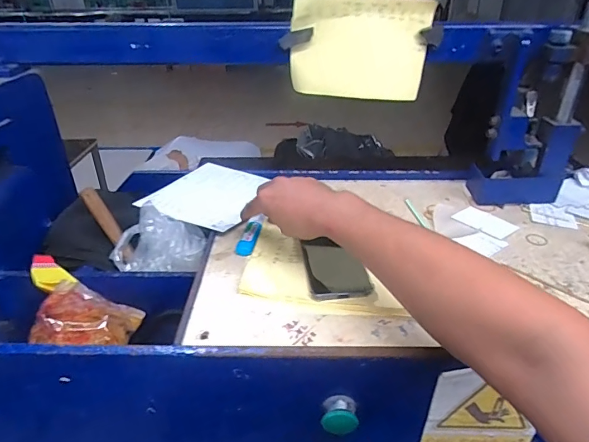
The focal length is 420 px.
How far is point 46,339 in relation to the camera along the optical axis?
0.554 metres

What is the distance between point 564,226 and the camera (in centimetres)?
66.5

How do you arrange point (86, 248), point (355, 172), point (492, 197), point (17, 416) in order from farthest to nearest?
1. point (355, 172)
2. point (492, 197)
3. point (86, 248)
4. point (17, 416)

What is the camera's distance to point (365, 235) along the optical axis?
41.9cm

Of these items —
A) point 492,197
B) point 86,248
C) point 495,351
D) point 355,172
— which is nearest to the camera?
point 495,351

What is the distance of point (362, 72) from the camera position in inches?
26.61

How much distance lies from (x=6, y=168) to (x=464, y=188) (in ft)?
2.438

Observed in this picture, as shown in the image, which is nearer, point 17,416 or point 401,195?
point 17,416

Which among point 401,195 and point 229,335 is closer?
point 229,335

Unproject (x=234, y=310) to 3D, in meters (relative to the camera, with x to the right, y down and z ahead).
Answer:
(-0.071, 0.106, 0.502)

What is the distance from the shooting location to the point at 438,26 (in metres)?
0.624

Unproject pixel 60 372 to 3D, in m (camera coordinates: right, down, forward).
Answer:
(-0.250, 0.162, 0.451)

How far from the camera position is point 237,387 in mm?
457

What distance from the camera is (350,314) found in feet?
1.621

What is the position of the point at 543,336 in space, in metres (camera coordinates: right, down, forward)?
(0.177, 0.082, 0.300)

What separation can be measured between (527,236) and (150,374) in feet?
1.831

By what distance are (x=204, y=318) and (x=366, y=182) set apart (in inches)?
16.81

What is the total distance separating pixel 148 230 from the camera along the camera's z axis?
1.949 ft

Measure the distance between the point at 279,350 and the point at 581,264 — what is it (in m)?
0.437

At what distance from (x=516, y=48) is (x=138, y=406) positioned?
687 mm

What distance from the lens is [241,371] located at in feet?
1.456

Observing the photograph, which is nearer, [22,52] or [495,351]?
[495,351]

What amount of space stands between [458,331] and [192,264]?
0.367 m
